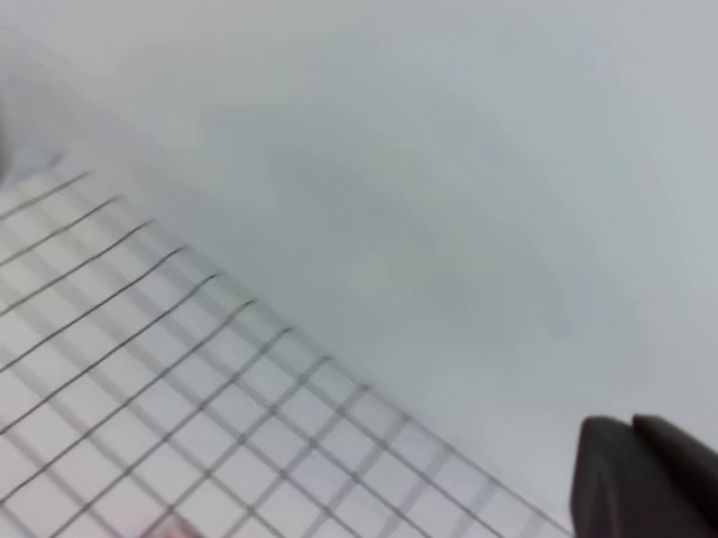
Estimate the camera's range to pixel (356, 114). Approx. 42.2 centimetres
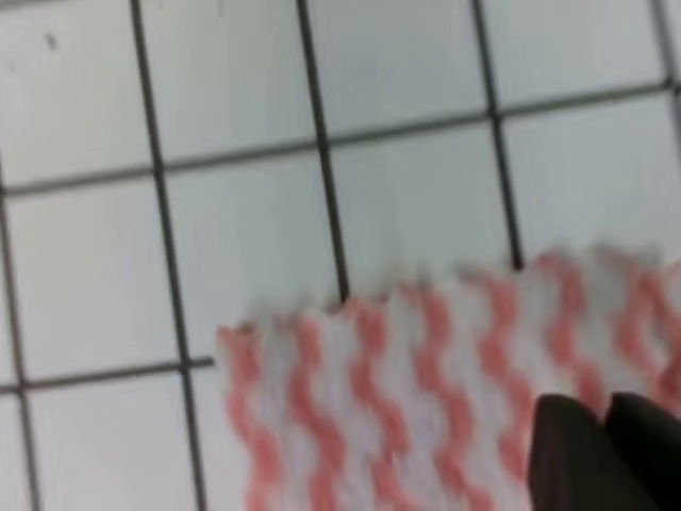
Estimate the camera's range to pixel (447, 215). Approx. 14.6 centimetres
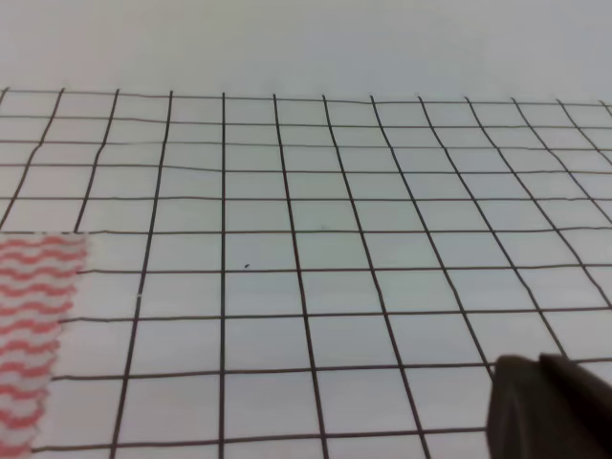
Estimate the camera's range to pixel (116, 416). Approx. 32.1 centimetres
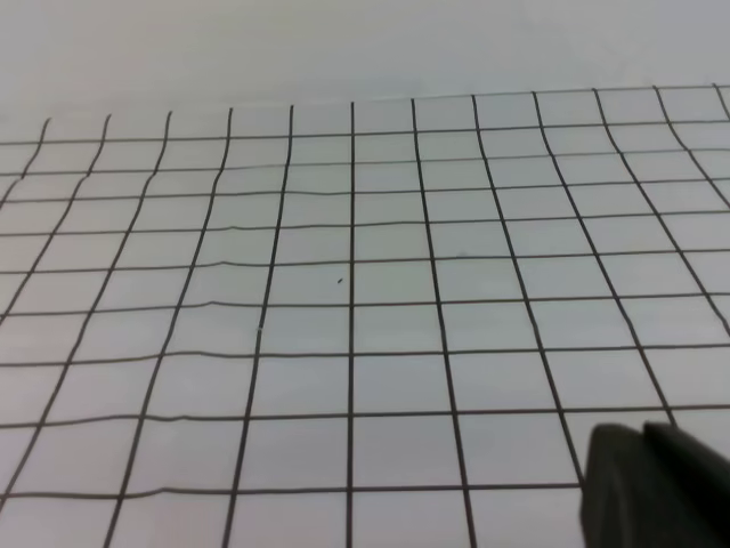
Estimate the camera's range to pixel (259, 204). Approx. 49.3 centimetres
